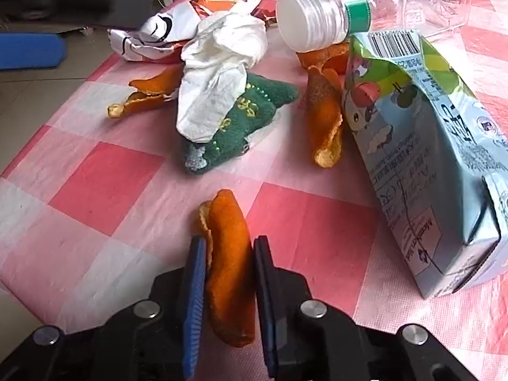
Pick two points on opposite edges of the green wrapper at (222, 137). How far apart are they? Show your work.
Physical size ≈ 6.5 cm
Endpoints: (190, 172), (278, 80)
Size in pixels = √((278 − 190)² + (172 − 80)²) = 127 px
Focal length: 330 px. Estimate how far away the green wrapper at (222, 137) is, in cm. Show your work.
Depth = focal length × physical size ÷ size in pixels = 330 × 6.5 ÷ 127 = 16.9 cm
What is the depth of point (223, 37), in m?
0.163
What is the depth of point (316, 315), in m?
0.075
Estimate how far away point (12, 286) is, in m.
0.137
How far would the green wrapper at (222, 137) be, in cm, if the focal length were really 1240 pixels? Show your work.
Depth = focal length × physical size ÷ size in pixels = 1240 × 6.5 ÷ 127 = 63.5 cm
